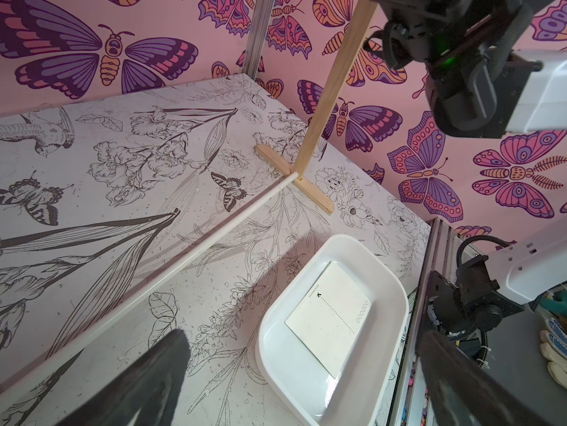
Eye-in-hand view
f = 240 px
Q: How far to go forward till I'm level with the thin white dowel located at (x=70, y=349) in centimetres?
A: 9.5
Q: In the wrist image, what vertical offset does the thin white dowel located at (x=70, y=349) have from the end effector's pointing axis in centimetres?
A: 14.4 down
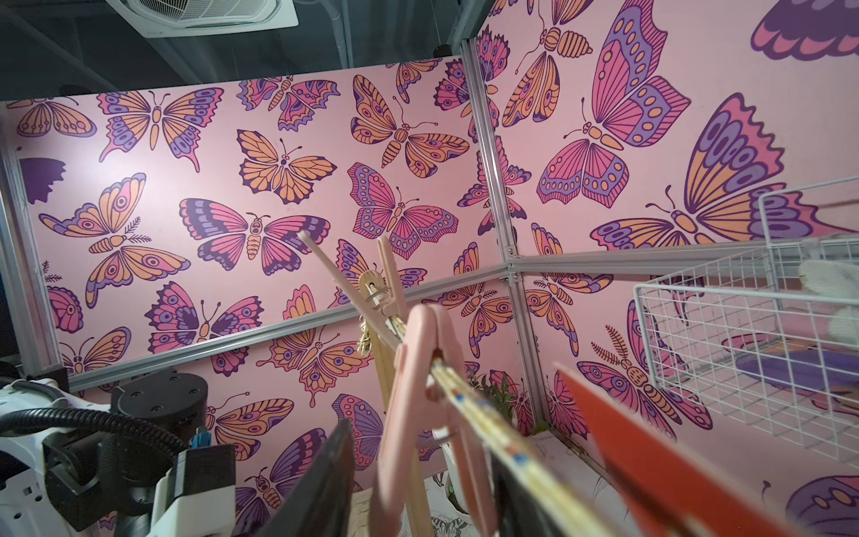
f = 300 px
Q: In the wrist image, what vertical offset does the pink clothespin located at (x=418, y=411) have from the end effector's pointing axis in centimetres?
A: 2.2 up
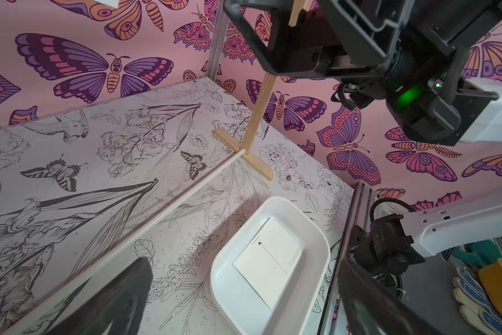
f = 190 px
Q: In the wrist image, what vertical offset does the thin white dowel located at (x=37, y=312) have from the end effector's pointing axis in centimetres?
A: 19.6 down
